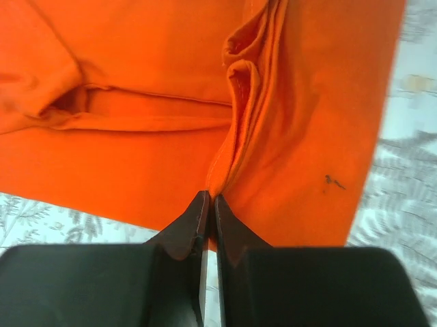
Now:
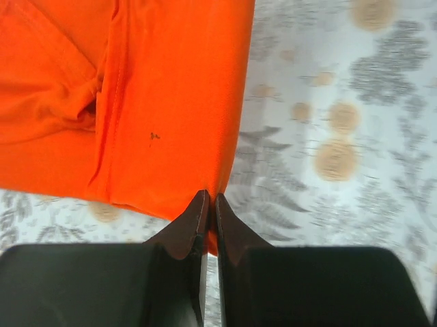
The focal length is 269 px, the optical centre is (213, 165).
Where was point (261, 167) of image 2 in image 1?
[410, 186]
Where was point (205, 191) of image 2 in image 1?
moved
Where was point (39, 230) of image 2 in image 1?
hidden
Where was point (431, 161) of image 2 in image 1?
out of view
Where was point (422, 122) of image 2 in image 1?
out of view
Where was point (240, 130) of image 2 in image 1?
[382, 136]
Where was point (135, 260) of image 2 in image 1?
on the gripper
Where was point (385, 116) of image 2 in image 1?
out of view
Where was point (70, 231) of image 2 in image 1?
hidden
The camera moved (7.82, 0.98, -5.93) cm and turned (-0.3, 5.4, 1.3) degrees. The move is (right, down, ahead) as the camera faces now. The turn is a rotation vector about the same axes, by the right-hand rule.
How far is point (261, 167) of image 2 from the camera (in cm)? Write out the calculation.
Same point in image 1: (410, 186)
Lens distortion: small
Corrected for the turn = (410, 186) rotated by (0.3, -5.4, -1.3) degrees = (374, 179)
Disparity in x = 374 - 261 = 113 px
Pixels from centre = 374 - 213 = 161 px
Depth = (focal length * move right - pixels from centre * move ahead) / disparity = (269 * 7.82 - 161 * (-5.93)) / 113 = (2103.58 - (-954.73)) / 113 = 3058.31 / 113 = 27.1 cm
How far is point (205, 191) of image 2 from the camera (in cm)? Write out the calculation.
Same point in image 1: it moved, so can't triangulate
Depth: about 14.2 cm
